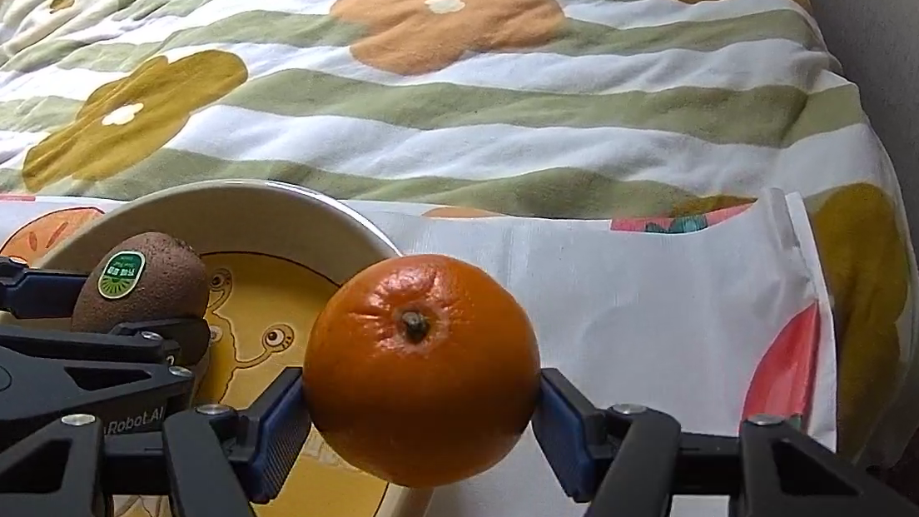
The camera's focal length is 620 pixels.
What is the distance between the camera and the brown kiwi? 212 mm
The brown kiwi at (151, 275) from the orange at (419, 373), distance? 138 mm
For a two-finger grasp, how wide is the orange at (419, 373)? 48 mm
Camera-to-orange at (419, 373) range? 114 mm
